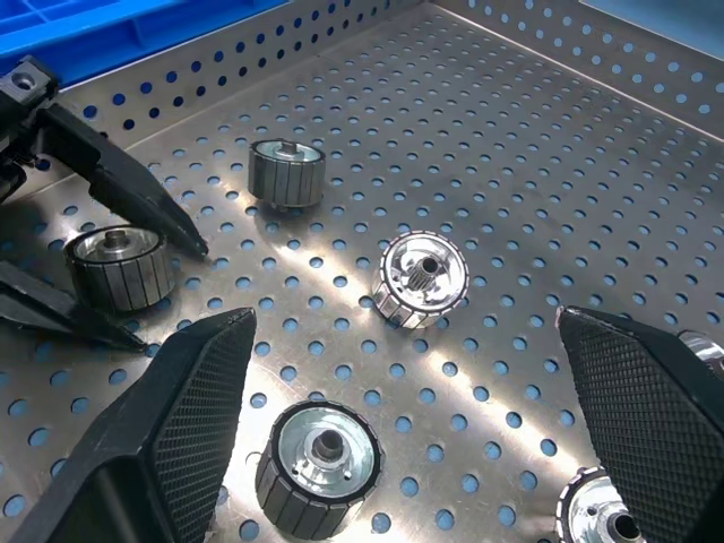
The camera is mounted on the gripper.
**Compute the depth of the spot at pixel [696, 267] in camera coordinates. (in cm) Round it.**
25 cm.

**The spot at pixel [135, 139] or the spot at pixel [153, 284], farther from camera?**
The spot at pixel [135, 139].

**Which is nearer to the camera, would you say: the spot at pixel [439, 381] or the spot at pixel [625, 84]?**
The spot at pixel [439, 381].

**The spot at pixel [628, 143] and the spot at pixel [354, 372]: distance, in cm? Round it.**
26 cm.

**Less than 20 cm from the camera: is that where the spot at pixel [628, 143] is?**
No.

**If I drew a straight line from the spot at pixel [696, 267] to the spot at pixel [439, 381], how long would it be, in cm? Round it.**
17 cm.

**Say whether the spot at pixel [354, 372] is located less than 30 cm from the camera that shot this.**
Yes.

